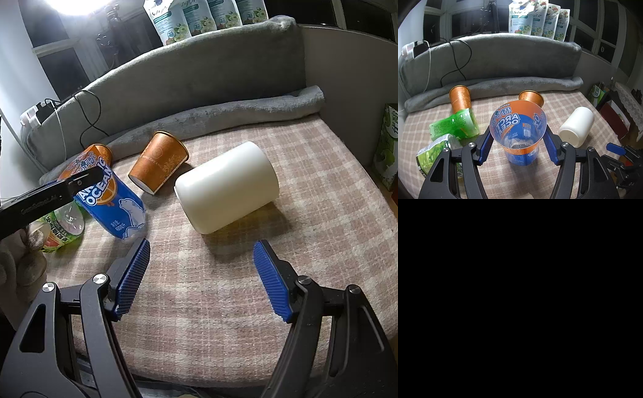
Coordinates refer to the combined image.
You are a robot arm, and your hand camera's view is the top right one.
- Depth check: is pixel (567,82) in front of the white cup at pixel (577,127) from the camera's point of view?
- no
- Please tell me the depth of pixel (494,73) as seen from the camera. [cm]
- 30.5 centimeters
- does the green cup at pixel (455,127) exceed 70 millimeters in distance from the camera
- yes
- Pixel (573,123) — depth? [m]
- 0.173 meters
